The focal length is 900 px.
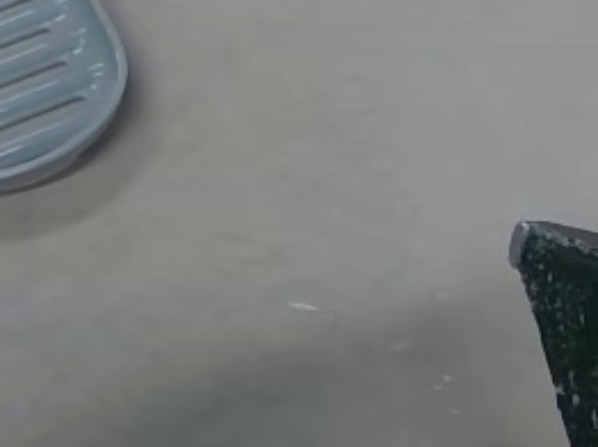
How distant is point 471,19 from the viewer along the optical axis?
7.64 inches

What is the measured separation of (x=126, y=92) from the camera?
183mm

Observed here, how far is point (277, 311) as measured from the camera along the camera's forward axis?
6.18 inches

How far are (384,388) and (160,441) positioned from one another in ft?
0.121

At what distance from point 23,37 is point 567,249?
13.3cm

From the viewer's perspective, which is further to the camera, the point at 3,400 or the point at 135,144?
the point at 135,144

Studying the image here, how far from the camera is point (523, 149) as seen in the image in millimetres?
176

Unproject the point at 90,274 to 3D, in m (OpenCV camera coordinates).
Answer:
(-0.038, 0.009, 0.159)

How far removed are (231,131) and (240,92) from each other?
0.39 inches

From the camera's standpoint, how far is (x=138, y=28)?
192 mm

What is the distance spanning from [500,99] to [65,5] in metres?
0.094

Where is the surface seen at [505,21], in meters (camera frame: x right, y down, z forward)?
(0.042, -0.042, 0.194)

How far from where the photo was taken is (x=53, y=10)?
0.631 feet

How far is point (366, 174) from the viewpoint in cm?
17.3

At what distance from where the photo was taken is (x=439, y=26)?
19.3cm

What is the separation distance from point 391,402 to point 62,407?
5.3 centimetres

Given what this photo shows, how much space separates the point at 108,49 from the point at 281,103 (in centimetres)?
4.0

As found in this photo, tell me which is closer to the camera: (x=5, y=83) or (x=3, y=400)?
(x=3, y=400)

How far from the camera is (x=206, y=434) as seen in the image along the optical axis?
14.5 centimetres

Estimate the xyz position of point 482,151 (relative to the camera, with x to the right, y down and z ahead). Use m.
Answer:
(0.034, -0.014, 0.176)
